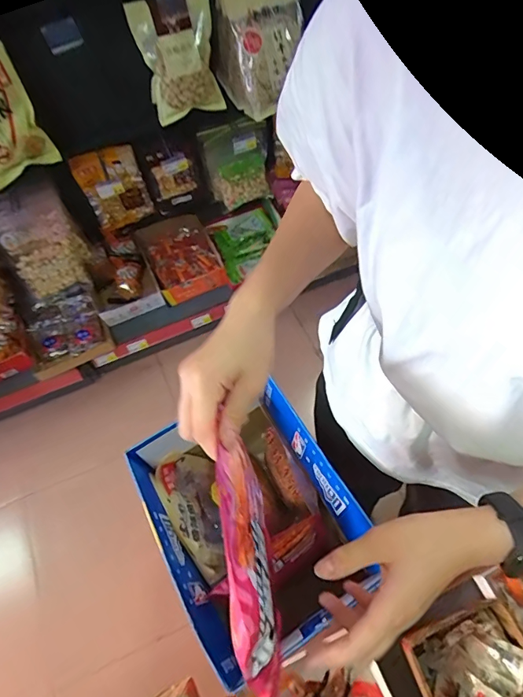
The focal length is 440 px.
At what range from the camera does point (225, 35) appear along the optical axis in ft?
3.097

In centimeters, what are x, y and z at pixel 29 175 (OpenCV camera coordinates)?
(-56.0, -41.9, 106.5)

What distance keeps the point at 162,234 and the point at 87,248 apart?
310 mm

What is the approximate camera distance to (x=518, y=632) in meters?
0.905

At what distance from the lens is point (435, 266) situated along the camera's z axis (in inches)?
11.18

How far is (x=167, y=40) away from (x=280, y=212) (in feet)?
2.070

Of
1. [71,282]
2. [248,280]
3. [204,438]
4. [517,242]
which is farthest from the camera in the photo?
[71,282]

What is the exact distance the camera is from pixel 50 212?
1.075 meters

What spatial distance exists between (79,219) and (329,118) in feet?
3.697

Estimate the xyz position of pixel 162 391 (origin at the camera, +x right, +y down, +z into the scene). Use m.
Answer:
(-0.319, 0.138, 1.426)

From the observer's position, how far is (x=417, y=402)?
0.389m

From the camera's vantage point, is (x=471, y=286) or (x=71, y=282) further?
(x=71, y=282)

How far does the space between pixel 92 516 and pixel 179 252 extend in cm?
84.6

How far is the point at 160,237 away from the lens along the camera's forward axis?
58.11 inches

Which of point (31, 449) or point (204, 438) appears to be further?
point (31, 449)

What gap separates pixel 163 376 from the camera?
4.674 ft

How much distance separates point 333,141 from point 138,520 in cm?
124.4

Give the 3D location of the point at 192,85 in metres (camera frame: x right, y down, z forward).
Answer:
(-0.149, -0.568, 0.944)

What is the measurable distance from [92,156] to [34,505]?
3.292ft

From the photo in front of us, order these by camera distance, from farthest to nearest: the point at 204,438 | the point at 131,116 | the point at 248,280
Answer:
the point at 131,116
the point at 248,280
the point at 204,438

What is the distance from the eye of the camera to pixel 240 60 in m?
0.941

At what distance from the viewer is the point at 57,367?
1.284m

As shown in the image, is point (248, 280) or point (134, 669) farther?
point (134, 669)
